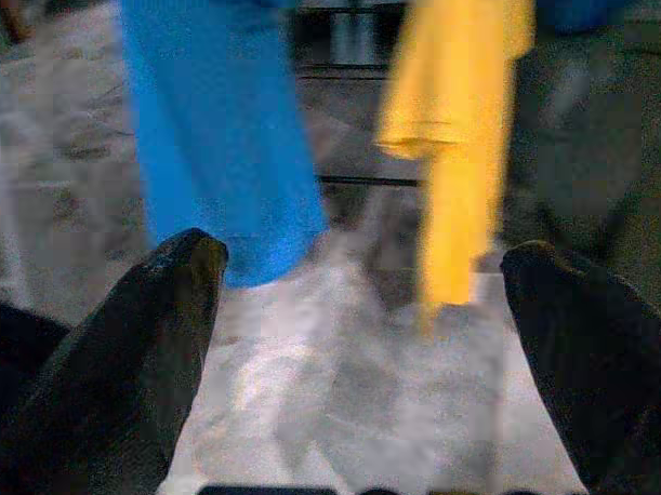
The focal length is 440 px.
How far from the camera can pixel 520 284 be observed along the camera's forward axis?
9.3 centimetres

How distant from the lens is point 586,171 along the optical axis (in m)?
0.80

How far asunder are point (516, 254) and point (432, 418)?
72.8cm

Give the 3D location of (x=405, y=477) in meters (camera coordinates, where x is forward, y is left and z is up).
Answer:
(0.691, -0.119, -0.365)

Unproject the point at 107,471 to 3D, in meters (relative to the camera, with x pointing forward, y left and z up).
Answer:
(0.061, 0.031, -0.032)

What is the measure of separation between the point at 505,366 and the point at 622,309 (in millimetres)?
809

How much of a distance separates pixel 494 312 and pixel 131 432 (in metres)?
0.90

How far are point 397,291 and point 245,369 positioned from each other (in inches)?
13.81

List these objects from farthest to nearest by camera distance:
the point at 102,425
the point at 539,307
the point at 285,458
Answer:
the point at 285,458
the point at 539,307
the point at 102,425

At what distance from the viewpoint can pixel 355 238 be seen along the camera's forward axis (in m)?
1.05

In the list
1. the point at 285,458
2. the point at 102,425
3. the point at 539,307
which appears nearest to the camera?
the point at 102,425

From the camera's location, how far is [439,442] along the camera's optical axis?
721 mm

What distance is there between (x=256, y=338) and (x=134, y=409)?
0.84 metres

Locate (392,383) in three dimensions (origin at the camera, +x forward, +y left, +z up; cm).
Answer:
(79.7, -11.3, -24.9)

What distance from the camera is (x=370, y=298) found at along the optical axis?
3.028 ft

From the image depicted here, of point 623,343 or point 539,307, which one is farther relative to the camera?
point 539,307

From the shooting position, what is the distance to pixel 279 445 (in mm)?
737

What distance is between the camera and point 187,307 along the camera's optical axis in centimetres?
7.5

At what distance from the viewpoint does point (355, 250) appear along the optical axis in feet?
3.35

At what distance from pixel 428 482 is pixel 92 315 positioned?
73.7cm

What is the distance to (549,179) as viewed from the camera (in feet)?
2.92

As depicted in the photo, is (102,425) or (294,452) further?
(294,452)

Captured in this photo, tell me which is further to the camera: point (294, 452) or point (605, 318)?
point (294, 452)
